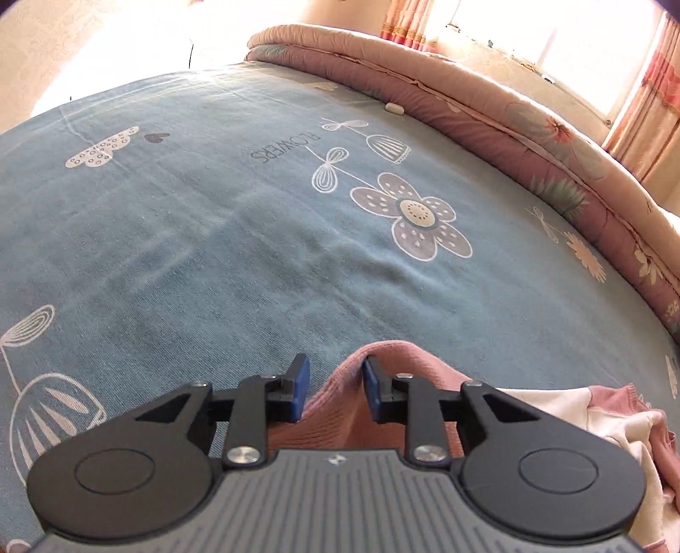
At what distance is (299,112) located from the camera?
1.712 feet

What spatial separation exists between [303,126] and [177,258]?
346 mm

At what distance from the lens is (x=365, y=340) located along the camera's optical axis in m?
0.253

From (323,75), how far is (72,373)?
0.915 meters

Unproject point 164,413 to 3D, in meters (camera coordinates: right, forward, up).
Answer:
(-0.051, 0.078, -0.037)

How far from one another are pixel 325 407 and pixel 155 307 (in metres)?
0.160

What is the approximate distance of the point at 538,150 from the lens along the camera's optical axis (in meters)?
0.611

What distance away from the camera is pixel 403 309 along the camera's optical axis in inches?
11.30

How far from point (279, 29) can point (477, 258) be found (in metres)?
0.979

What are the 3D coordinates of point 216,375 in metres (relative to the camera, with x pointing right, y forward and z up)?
(-0.082, 0.200, -0.060)

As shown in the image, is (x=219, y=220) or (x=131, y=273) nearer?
(x=131, y=273)

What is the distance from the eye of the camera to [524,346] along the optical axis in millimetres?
301

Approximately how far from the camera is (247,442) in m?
0.065

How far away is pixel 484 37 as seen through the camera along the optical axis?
1500 mm

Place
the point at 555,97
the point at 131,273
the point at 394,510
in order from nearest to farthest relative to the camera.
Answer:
1. the point at 394,510
2. the point at 131,273
3. the point at 555,97

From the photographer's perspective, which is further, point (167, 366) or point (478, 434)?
point (167, 366)

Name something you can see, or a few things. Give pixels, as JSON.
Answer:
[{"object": "sweater", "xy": [423, 365]}]

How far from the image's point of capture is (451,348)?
0.272 meters
